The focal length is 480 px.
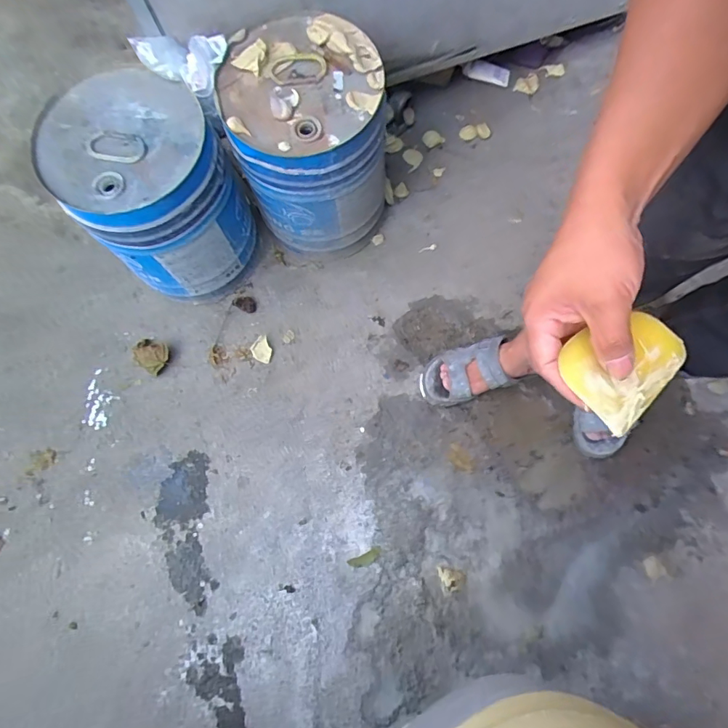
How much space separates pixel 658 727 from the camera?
2.649 ft

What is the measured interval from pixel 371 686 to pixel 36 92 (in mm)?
1425

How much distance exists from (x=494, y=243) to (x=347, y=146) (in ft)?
1.538

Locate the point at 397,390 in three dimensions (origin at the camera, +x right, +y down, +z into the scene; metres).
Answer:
(0.068, 0.054, 0.980)

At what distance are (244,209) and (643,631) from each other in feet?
3.555

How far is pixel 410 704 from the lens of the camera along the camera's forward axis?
2.737 feet

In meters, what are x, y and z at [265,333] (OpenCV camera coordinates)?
(-0.210, -0.064, 1.017)

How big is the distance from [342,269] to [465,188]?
0.352m

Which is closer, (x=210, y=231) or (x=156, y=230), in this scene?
(x=156, y=230)

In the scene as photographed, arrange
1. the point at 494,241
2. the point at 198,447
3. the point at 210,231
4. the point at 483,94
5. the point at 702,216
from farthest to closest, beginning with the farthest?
the point at 483,94
the point at 494,241
the point at 198,447
the point at 210,231
the point at 702,216

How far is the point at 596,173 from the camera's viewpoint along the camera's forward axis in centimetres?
30.8

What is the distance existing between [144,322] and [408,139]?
2.410 feet

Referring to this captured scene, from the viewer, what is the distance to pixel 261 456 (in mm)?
946

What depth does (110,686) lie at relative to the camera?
85.5 cm

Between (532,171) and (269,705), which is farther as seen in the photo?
(532,171)

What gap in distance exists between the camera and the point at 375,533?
912mm

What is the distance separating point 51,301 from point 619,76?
1.137m

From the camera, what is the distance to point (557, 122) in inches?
44.35

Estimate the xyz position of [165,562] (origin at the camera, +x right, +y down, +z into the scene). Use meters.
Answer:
(-0.375, 0.375, 0.900)

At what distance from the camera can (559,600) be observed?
0.886m

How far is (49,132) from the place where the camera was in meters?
0.731

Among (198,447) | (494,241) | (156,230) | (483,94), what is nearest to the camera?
(156,230)

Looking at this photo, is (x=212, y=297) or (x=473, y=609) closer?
(x=473, y=609)
